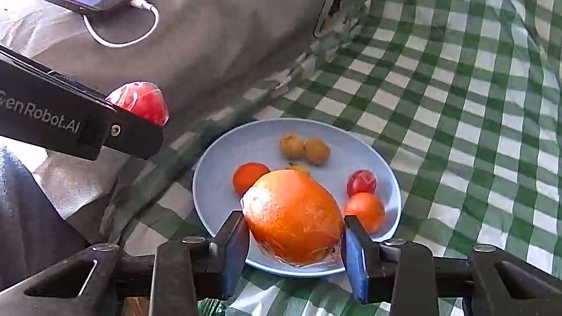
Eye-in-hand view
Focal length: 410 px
### I'm curious how wide the orange fruit located at (292, 215) is. Answer in mm. Number only.
36

### Of the red fruit located at (141, 98) and the light blue plate, which has the smaller depth?
red fruit

